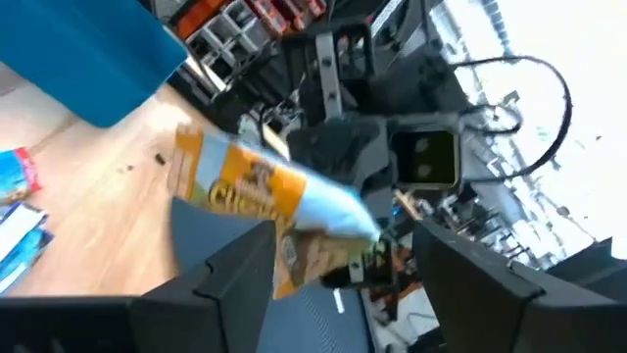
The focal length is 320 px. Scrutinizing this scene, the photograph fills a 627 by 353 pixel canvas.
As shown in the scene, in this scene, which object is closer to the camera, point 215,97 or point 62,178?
point 62,178

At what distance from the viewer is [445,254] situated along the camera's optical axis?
3.34 inches

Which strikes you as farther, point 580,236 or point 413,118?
point 580,236

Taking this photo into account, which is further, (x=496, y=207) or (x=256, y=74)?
(x=496, y=207)

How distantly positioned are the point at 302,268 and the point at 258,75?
16.85 inches

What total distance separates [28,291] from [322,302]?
0.352 metres

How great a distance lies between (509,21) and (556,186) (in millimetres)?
2412

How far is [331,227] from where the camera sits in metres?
0.118

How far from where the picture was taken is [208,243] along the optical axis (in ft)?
1.151

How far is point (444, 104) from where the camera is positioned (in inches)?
10.35

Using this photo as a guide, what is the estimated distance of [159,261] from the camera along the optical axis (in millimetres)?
291

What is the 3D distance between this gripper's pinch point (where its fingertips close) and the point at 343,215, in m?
0.009

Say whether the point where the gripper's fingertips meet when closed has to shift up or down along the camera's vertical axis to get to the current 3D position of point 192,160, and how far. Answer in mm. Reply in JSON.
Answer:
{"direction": "up", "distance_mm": 25}

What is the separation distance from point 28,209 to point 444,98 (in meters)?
0.315

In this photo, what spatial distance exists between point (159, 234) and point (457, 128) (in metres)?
0.279

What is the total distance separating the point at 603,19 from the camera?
2804 mm

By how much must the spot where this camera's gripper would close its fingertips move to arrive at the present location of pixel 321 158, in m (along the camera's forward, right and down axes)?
(0.063, -0.007, -0.030)

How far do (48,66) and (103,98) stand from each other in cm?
4.8

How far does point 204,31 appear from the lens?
6.374ft

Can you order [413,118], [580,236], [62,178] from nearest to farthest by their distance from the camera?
[413,118] < [62,178] < [580,236]

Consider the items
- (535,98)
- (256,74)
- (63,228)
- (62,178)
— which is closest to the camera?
(63,228)

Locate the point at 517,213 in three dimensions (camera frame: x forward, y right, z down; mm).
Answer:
(5066, 3251, 553)

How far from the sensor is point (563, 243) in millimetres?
4660

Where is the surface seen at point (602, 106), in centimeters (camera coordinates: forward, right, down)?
(340.5, 311.1, -78.3)

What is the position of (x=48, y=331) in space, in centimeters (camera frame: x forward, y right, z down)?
(3.6, -3.0, 1.7)

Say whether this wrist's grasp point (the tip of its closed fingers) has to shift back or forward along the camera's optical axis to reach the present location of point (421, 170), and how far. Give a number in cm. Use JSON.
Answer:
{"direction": "forward", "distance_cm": 10.5}

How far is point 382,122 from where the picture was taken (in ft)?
0.587
